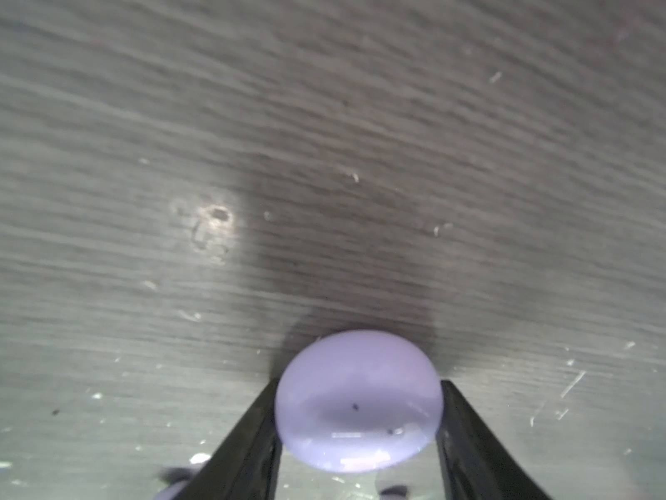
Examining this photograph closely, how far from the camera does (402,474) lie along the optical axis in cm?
14.3

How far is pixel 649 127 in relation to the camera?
0.053 metres

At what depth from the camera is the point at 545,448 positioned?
0.447 feet

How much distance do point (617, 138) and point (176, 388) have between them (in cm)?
13.6

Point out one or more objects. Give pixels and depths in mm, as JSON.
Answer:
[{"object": "purple case", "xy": [357, 415], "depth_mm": 72}]

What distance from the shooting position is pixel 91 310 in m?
0.078

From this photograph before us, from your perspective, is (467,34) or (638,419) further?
(638,419)

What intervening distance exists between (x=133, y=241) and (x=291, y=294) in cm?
3.7

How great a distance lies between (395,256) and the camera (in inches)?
2.76

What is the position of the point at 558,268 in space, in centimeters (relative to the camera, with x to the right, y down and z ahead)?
(6.4, 0.5, 7.3)

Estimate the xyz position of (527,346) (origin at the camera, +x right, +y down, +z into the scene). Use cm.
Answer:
(6.7, 3.1, 9.1)

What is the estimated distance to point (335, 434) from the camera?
0.239 feet

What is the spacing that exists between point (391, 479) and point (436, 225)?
0.462ft

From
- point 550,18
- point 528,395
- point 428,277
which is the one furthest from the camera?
point 528,395

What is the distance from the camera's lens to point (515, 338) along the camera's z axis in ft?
0.292

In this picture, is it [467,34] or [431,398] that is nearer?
[467,34]

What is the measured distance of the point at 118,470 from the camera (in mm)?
126
